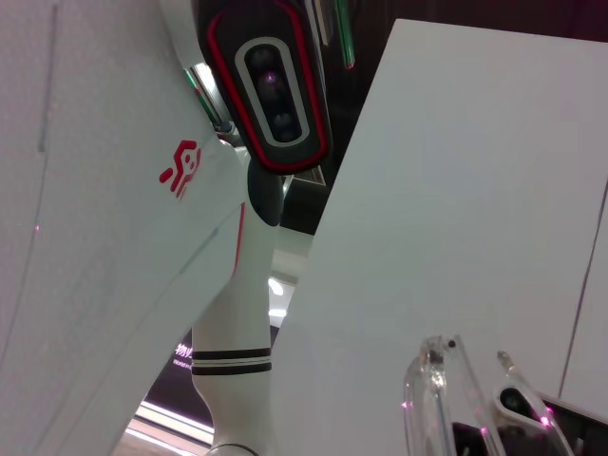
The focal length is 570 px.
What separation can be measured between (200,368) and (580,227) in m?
0.538

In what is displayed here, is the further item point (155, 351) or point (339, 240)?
point (339, 240)

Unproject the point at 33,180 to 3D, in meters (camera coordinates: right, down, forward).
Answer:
(-0.097, -0.017, 0.203)

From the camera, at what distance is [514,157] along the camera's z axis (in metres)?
0.816

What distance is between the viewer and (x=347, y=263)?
81.9cm

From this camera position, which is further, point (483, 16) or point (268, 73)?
point (483, 16)

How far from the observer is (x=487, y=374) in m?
0.717

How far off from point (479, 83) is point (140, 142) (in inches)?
28.94

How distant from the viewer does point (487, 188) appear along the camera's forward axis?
808mm

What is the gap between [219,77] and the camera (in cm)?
26.0

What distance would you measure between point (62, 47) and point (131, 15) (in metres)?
0.038

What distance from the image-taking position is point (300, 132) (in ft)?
1.022

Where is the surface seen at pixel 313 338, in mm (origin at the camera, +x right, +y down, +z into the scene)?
(3, 150, 793)

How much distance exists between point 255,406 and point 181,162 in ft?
0.867

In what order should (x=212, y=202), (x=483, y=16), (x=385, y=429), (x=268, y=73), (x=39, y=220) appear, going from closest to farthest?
(x=39, y=220)
(x=268, y=73)
(x=212, y=202)
(x=385, y=429)
(x=483, y=16)

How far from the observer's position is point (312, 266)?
83.2 cm

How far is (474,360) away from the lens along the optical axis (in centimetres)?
72.8

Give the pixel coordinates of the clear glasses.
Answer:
(446, 399)
